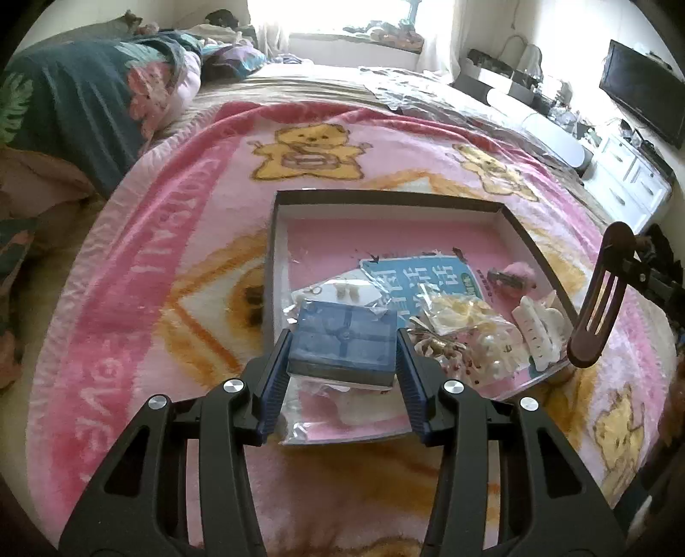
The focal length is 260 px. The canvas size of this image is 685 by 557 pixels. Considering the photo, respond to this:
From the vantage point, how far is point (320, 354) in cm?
9.4

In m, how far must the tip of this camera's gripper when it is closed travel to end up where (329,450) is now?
0.084

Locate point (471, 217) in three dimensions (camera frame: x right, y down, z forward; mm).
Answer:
(171, -74, 315)

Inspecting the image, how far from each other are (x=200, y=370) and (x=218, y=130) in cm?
42.2

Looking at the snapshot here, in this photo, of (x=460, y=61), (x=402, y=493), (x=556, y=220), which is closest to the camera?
(x=402, y=493)

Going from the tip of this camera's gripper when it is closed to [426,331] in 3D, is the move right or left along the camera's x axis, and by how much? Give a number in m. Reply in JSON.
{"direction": "right", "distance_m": 0.059}

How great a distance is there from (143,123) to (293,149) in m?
0.256

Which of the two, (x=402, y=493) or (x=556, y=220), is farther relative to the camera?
(x=556, y=220)

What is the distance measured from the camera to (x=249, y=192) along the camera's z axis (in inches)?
12.16

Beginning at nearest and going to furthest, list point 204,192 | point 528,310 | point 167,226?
1. point 528,310
2. point 167,226
3. point 204,192

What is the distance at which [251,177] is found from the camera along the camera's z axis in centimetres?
33.1

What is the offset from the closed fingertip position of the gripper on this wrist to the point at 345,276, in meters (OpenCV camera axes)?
(0.003, -0.032, 0.108)

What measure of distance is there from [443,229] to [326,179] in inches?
6.55

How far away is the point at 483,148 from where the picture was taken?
54.6 centimetres

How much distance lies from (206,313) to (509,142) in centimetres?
90.1

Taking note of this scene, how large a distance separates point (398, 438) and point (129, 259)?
31.2cm

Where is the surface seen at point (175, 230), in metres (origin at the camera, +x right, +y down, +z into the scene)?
(-0.191, -0.049, 0.258)

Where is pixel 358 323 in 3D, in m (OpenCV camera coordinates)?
(0.007, 0.020, 0.103)

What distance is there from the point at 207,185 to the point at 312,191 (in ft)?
0.538

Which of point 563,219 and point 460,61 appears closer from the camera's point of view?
point 563,219

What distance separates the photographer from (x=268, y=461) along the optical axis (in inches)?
5.36

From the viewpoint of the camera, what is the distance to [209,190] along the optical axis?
30.7 cm

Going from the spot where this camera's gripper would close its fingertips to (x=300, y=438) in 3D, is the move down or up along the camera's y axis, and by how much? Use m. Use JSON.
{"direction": "down", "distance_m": 0.055}

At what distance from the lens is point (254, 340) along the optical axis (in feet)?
0.639

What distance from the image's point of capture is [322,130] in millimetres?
445

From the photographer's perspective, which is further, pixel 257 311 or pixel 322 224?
pixel 322 224

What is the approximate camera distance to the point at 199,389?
0.161 metres
